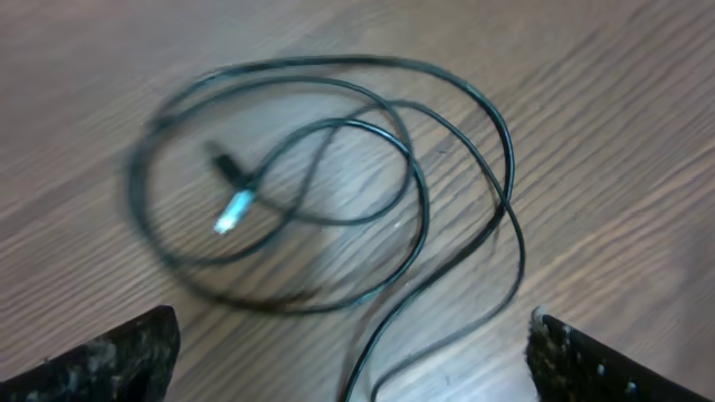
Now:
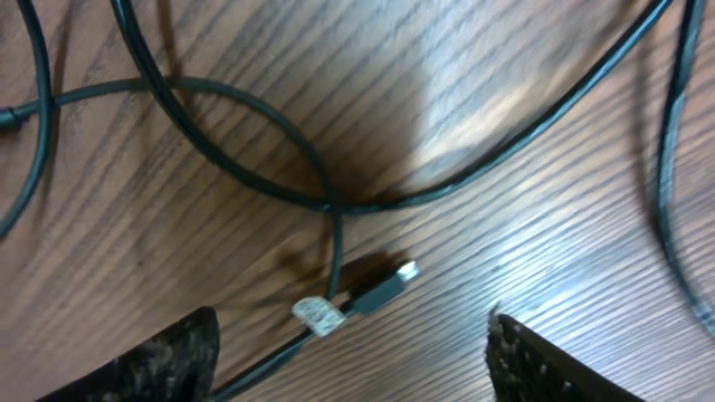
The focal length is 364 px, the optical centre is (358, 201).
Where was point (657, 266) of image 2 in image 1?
out of view
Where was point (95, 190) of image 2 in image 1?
out of view
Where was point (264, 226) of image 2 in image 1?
out of view
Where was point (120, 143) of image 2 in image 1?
out of view
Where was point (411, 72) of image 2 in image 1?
out of view
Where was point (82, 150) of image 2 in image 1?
out of view
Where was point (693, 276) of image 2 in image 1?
out of view
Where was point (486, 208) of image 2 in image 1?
out of view
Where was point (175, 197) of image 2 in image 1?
out of view
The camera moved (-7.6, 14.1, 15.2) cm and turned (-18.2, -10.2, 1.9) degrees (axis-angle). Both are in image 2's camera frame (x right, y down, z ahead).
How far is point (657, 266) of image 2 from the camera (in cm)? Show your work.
Same point in image 1: out of view, so can't triangulate
Estimated depth ≈ 14.1 cm
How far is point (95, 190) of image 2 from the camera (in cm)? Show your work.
Same point in image 1: out of view, so can't triangulate
Estimated depth ≈ 13.7 cm
